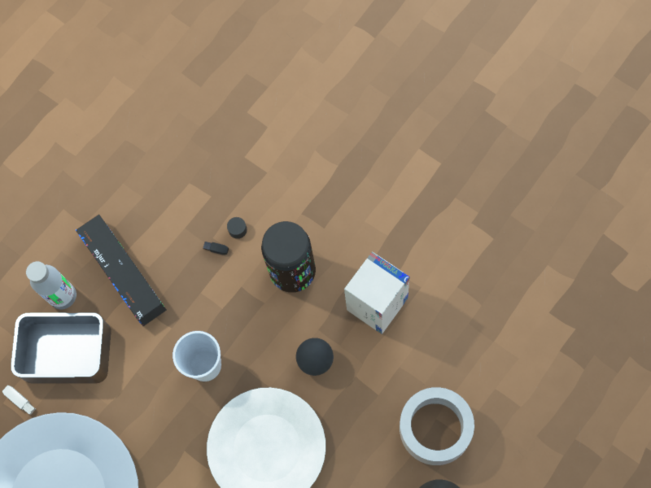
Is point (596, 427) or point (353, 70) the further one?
point (353, 70)

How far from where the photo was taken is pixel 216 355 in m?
1.57

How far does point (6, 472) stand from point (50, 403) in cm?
11.7

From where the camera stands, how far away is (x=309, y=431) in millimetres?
1534

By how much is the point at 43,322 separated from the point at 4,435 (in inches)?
7.11

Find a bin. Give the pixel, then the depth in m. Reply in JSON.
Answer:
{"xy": [61, 348], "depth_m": 1.604}

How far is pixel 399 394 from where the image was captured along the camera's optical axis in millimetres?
1556

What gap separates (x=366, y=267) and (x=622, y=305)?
40.8 cm

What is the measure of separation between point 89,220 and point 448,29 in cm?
67.8

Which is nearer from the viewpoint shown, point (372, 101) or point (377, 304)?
point (377, 304)

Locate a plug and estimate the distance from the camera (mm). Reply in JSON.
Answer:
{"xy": [18, 399], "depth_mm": 1572}

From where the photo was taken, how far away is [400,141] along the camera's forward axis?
1.69 m

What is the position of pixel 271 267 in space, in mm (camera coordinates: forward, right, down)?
(1510, -79, 34)

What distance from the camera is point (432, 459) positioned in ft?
4.84

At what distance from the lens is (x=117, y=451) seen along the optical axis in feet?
5.04

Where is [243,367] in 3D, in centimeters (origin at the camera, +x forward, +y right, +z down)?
(158.2, -12.5, 18.9)

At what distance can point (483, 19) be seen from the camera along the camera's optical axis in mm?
1754

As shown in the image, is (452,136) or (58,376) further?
(452,136)

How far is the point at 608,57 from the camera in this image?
1.72 m
